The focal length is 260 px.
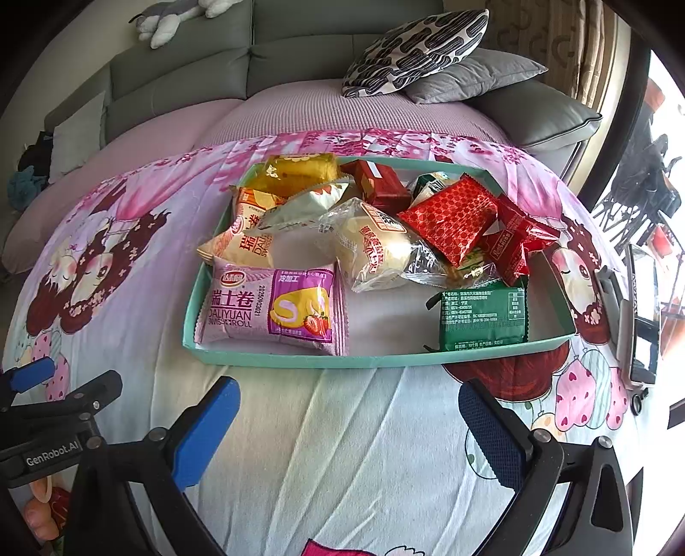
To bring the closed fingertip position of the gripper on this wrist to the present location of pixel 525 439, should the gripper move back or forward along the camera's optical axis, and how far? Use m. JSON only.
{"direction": "back", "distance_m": 0.069}

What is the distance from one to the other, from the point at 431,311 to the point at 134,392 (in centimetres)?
24.6

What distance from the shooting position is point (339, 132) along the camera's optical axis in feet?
1.258

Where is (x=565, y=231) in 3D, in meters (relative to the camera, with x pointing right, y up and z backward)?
(0.288, 0.092, -0.249)

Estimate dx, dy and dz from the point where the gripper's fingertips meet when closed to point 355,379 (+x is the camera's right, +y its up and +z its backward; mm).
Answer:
(4, -13, -35)

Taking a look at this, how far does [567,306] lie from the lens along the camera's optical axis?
0.159 m

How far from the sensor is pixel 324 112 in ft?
1.405

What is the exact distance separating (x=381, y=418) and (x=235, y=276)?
0.128 metres

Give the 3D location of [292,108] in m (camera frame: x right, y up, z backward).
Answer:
(-0.116, 0.408, -0.439)

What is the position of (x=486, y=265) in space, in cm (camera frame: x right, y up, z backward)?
(11.1, 2.9, -18.9)

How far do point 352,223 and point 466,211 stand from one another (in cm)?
10.9

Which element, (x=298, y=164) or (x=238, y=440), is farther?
(x=298, y=164)

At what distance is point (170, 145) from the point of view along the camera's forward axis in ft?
1.483

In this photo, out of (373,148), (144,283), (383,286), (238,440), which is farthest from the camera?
(373,148)

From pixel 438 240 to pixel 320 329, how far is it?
0.110m

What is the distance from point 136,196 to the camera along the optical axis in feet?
0.971

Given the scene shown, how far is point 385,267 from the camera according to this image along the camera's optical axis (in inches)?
6.22

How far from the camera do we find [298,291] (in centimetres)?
15.7

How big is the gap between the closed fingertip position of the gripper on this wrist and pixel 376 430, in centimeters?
4.8

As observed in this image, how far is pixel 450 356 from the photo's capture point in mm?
148

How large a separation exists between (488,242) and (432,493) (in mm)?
191

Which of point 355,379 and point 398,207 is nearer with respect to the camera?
point 355,379

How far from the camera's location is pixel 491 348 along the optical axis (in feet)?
0.471

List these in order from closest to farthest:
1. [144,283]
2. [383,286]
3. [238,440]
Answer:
[238,440], [383,286], [144,283]

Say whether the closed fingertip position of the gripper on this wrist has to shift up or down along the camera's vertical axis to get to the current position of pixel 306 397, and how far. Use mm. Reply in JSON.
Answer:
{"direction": "down", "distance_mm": 24}

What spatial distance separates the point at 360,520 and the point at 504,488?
0.317 ft
